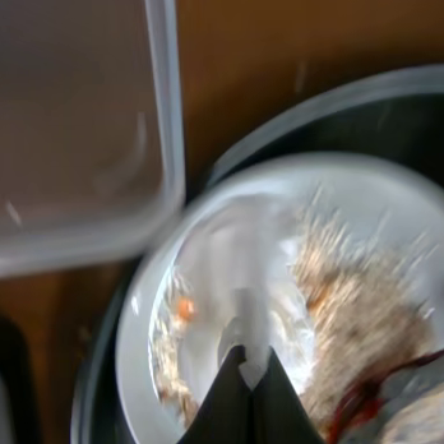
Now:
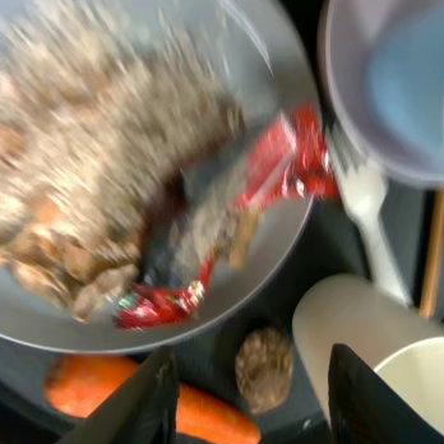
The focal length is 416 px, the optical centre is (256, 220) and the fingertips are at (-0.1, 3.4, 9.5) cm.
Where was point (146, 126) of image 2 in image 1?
[352, 332]
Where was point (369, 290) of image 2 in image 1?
out of view
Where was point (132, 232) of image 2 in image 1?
[323, 426]
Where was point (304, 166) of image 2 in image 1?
out of view
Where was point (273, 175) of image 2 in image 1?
out of view
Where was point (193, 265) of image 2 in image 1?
out of view
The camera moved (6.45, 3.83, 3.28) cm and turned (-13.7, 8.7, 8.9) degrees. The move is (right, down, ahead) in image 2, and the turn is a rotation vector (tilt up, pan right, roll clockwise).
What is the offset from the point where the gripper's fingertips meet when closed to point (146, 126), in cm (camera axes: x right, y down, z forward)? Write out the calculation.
In image 1: (352, 332)
Lens distortion: small
Corrected for the turn = (352, 332) rotated by (13.7, -8.7, -8.9) degrees = (293, 218)
Disparity in x = 293 − 146 = 147 px
Pixels from centre = 293 − 256 = 37 px
Depth = (focal length × move right − pixels from centre × move ahead) ÷ disparity = (416 × 6.45 − 37 × 3.28) ÷ 147 = (2683.2 − 121.36) ÷ 147 = 2561.84 ÷ 147 = 17.4 cm
Right of the camera = (x − centre x) × depth ÷ focal length = (146 − 256) × 17.4 ÷ 416 = -4.6 cm
Down from the camera = (y − centre y) × depth ÷ focal length = (126 − 220) × 17.4 ÷ 416 = -3.9 cm
Offset = (right, down, depth) − fingertips = (-4.6, -3.9, 17.4) − (-0.1, 3.4, 9.5) = (-4.5, -7.3, 7.9) cm
If I closed now, would that point be between the fingertips? no
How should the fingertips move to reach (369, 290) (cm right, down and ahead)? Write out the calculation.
In image 1: out of view, so can't triangulate
Depth by eye ≈ 22.6 cm
Right of the camera = (x − centre x) × depth ÷ focal length = (369 − 256) × 22.6 ÷ 416 = 6.1 cm
Down from the camera = (y − centre y) × depth ÷ focal length = (290 − 220) × 22.6 ÷ 416 = 3.8 cm
Offset = (right, down, depth) − fingertips = (6.1, 3.8, 22.6) − (-0.1, 3.4, 9.5) = (6.2, 0.4, 13.1) cm
If I closed now, would that point be between the fingertips? no
